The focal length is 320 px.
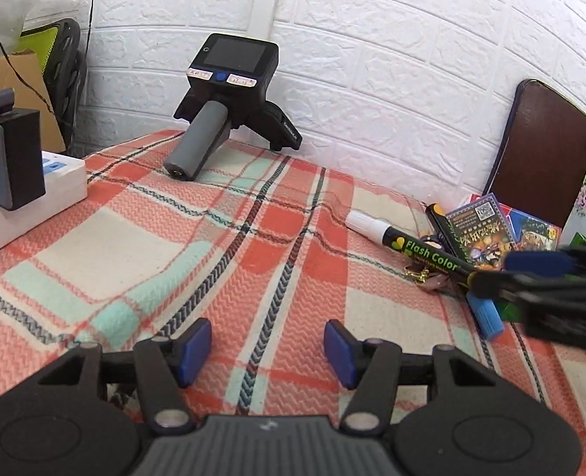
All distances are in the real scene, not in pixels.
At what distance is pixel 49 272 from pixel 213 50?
11.02 inches

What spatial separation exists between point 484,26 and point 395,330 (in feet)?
1.435

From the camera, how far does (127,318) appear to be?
0.431ft

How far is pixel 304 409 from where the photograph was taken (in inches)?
4.77

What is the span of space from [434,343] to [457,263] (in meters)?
0.065

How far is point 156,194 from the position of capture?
247mm

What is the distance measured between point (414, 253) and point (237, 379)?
6.46 inches

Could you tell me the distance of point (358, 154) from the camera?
0.443m

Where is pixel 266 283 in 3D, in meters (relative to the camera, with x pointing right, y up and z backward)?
(-0.015, -0.027, -0.186)

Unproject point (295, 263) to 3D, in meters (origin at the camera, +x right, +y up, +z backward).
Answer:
(0.002, -0.016, -0.200)

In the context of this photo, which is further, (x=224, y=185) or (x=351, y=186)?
(x=351, y=186)

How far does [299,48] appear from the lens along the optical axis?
0.388 metres

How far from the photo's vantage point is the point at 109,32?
39.5cm

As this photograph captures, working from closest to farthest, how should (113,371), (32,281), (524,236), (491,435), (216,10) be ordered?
(491,435), (113,371), (32,281), (524,236), (216,10)

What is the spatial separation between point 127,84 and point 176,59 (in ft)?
0.333

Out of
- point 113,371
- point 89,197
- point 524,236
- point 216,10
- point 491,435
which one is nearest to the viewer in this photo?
point 491,435

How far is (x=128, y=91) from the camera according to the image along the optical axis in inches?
17.42

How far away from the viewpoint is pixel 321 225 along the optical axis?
247 millimetres

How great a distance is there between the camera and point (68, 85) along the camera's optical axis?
0.373m

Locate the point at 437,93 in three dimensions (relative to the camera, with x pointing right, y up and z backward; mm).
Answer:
(204, 200, -383)

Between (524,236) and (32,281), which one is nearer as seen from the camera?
(32,281)

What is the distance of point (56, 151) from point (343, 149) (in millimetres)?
397

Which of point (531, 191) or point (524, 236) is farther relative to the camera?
point (531, 191)
